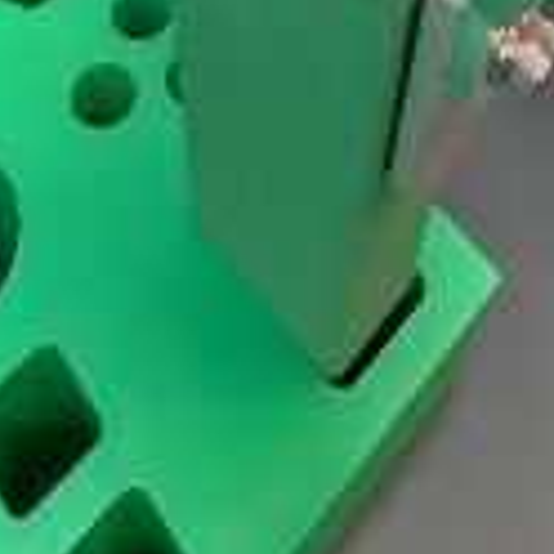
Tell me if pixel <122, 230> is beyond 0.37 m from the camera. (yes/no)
no

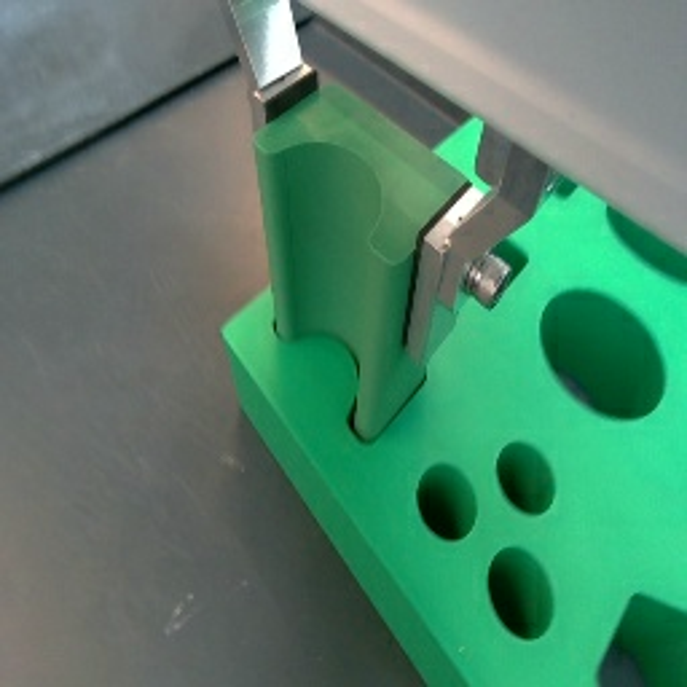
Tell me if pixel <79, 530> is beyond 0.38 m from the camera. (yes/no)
no

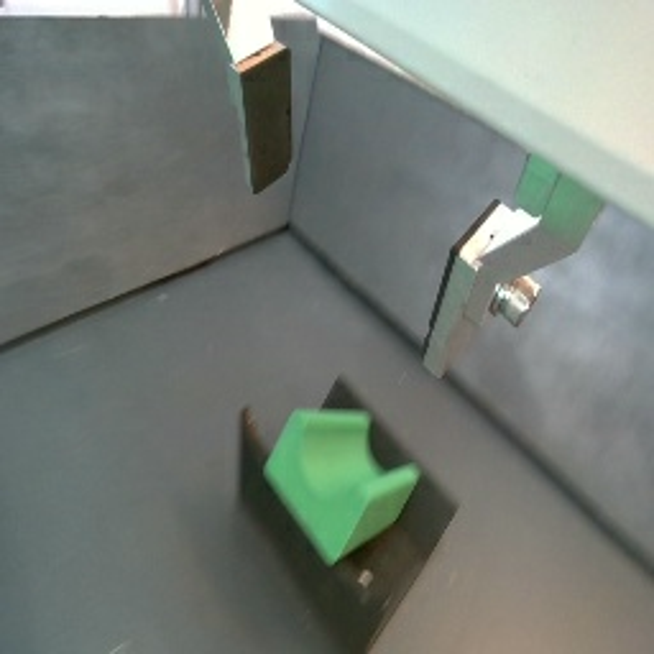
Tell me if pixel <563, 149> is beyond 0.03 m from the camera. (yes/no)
yes

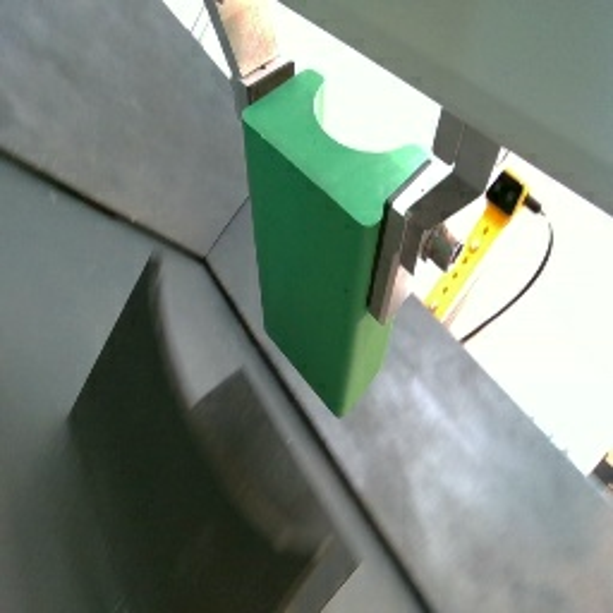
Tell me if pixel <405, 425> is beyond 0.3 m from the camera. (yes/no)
yes

